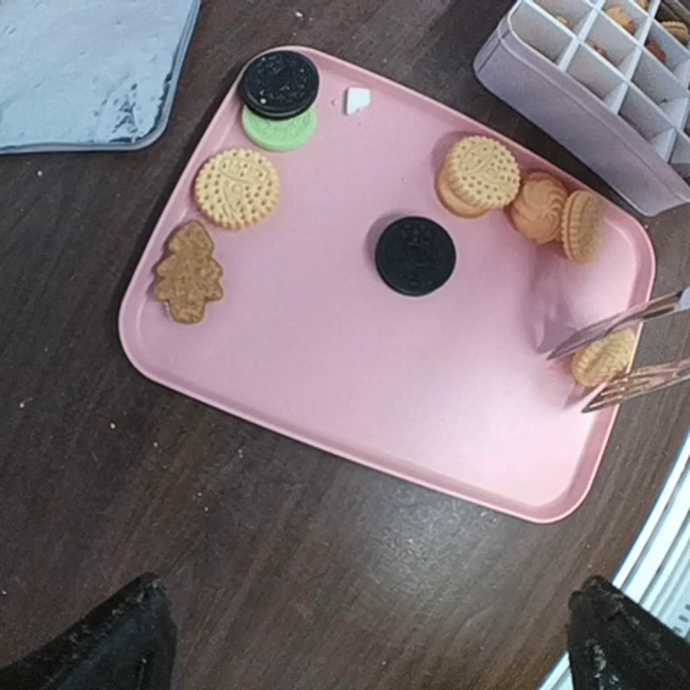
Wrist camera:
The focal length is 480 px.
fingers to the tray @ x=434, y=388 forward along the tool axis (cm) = 18.6
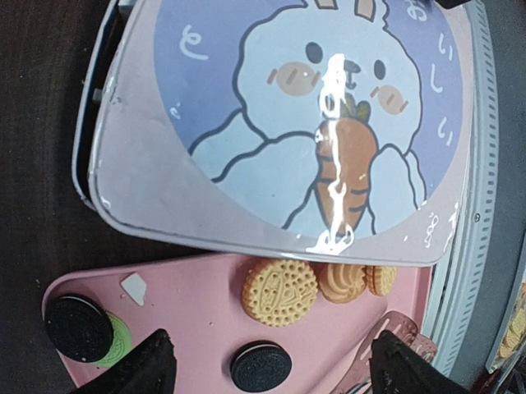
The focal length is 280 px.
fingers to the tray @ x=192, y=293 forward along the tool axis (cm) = 6.3
